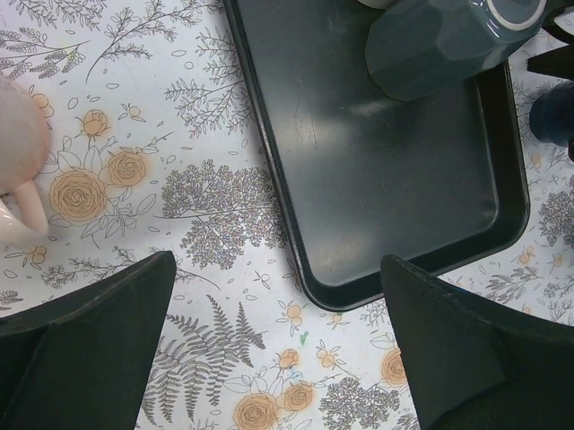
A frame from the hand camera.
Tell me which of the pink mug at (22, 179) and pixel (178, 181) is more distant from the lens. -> Pixel (178, 181).
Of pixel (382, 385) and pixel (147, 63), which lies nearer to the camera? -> Pixel (147, 63).
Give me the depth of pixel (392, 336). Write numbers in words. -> Thirteen inches.
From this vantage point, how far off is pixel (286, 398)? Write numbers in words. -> Thirteen inches.
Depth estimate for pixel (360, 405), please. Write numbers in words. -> Thirteen inches.
